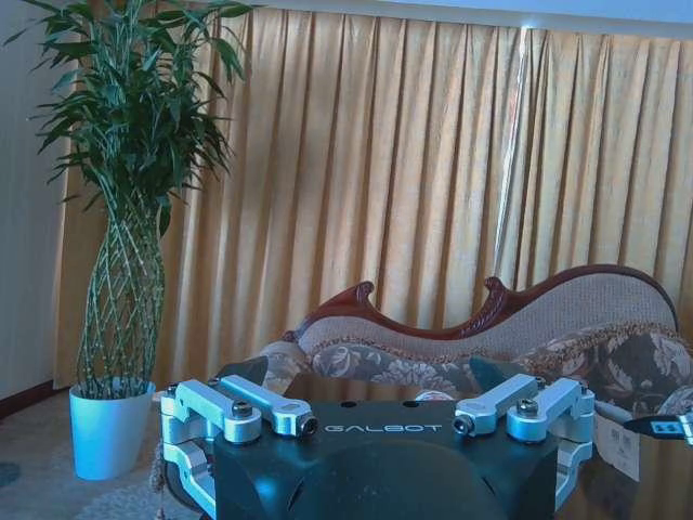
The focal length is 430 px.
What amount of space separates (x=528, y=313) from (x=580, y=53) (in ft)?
5.170

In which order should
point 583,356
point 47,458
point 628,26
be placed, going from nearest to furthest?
1. point 583,356
2. point 47,458
3. point 628,26

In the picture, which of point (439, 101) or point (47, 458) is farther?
point (439, 101)

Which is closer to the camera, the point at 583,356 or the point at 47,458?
the point at 583,356

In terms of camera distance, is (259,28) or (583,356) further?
(259,28)

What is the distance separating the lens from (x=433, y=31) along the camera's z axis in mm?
2372

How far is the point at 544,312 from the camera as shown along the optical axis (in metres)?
1.830

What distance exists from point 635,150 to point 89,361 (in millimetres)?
2930

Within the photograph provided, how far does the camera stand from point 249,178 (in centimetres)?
244.3

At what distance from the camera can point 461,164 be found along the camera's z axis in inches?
93.65

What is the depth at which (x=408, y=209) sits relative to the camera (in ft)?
7.861

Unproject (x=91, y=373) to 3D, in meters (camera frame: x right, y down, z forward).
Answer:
(-1.057, 0.444, 1.745)

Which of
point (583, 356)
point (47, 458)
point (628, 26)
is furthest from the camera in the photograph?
point (628, 26)

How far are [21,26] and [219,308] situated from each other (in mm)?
1680

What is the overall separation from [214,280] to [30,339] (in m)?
1.042

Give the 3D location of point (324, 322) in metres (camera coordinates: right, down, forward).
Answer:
(-0.103, 0.248, 1.868)

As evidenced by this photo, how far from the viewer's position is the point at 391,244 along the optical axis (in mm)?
2415

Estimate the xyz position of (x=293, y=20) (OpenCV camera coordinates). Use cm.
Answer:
(-30.6, -139.3, 240.5)

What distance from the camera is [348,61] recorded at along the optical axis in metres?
2.401

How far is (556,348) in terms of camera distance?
1.634 metres

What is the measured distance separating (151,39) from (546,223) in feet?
7.157

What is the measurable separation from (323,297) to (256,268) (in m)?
0.426

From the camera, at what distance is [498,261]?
237.9cm
